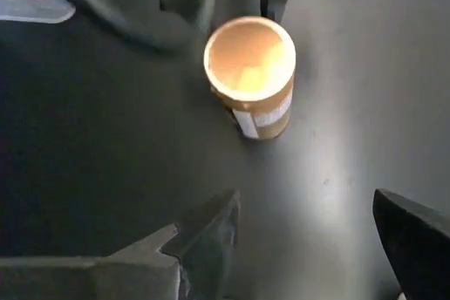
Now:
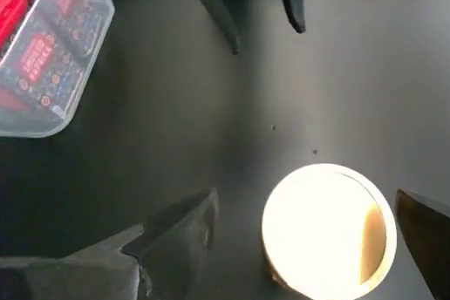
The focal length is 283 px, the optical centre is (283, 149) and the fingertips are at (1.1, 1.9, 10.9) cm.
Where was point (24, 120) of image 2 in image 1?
[39, 9]
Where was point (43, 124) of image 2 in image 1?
[54, 12]
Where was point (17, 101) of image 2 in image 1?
out of view
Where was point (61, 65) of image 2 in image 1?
out of view
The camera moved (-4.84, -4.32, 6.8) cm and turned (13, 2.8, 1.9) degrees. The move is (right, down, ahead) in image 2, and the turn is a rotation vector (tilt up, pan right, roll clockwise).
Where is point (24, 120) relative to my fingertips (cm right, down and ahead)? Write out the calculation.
In image 1: (39, 9)
Lens distortion: small
Corrected for the turn = (39, 9) rotated by (-13, -2.8, -1.9) degrees = (31, 86)
Parallax in y = 86 - 120 = -34 px
Pixels from centre = 86 - 149 = -63 px
Depth = (focal length · move down - pixels from centre · move ahead) / parallax = (283 · (-4.32) - (-63) · 6.8) / (-34) = (-1222.56 - (-428.4)) / (-34) = -794.16 / (-34) = 23.4 cm
Right of the camera ≈ -21.7 cm
Down from the camera ≈ -2.4 cm
From the fingertips = (right, down, depth) - fingertips = (-21.7, -2.4, 23.4) - (1.1, 1.9, 10.9) = (-22.8, -4.3, 12.5) cm
Between the fingers? no
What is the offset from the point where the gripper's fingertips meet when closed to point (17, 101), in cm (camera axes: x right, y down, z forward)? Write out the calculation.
In image 1: out of view, so can't triangulate
Depth by eye ≈ 21.6 cm
Right of the camera ≈ -20.5 cm
Down from the camera ≈ -3.7 cm
From the fingertips = (right, down, depth) - fingertips = (-20.5, -3.7, 21.6) - (1.1, 1.9, 10.9) = (-21.6, -5.6, 10.7) cm
Between the fingers? no
